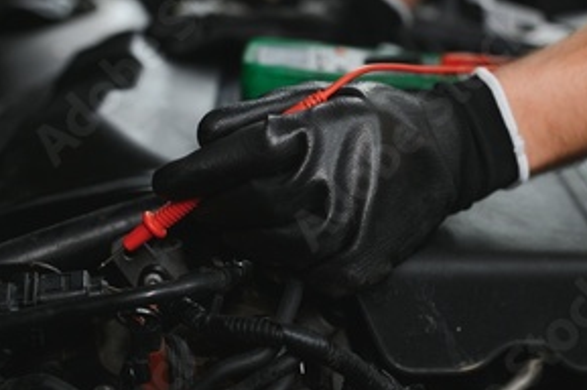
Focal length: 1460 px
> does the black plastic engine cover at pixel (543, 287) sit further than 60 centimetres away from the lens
yes
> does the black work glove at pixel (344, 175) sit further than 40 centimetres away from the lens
yes
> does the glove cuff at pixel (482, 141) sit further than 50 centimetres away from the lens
yes
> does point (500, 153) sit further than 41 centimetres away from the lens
yes
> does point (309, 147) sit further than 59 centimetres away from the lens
yes
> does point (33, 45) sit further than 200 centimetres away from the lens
no
